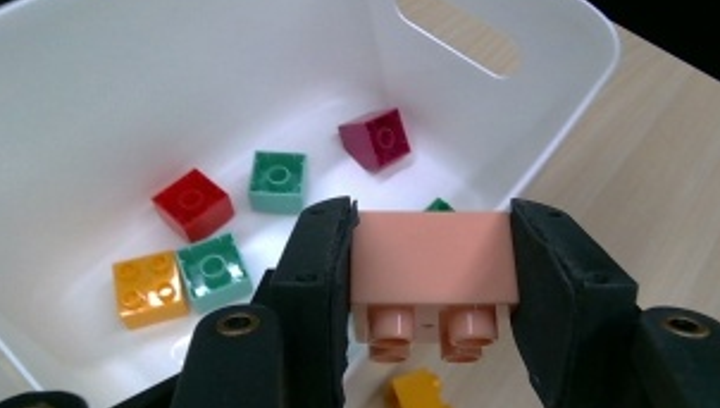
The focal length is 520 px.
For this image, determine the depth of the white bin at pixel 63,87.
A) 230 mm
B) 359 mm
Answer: A
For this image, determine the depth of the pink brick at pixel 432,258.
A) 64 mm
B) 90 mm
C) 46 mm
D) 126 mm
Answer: B
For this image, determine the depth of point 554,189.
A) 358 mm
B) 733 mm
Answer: A
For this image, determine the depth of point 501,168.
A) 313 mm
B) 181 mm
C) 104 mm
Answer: A
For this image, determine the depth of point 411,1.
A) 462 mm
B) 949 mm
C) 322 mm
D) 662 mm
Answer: A
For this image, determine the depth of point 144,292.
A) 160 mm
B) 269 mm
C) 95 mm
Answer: B
